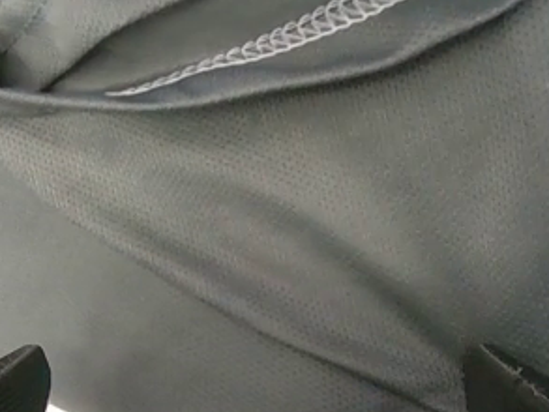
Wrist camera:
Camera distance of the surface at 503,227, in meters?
0.142 m.
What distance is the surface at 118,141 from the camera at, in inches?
6.5 in.
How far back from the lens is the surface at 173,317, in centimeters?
17.4 cm.
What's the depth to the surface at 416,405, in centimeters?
15.6 cm.
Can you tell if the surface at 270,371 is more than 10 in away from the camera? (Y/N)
N.
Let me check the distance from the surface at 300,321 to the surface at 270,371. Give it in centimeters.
1.5 cm.
